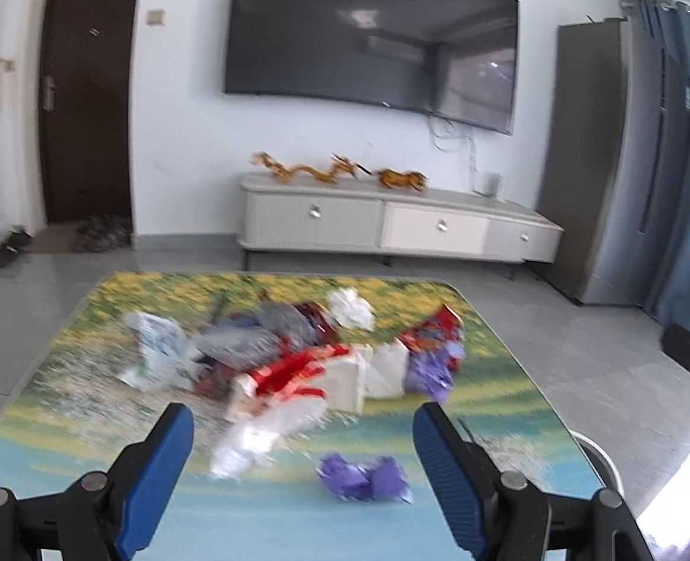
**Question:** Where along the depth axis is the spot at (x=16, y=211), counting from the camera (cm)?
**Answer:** 175 cm

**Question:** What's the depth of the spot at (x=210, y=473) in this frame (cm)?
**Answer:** 24 cm

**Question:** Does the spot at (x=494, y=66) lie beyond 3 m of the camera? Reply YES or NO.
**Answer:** NO

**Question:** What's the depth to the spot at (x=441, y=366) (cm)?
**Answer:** 36 cm

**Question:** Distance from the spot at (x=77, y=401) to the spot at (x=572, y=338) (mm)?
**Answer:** 1857 mm

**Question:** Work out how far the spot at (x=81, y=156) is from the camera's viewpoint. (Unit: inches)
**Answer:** 77 in

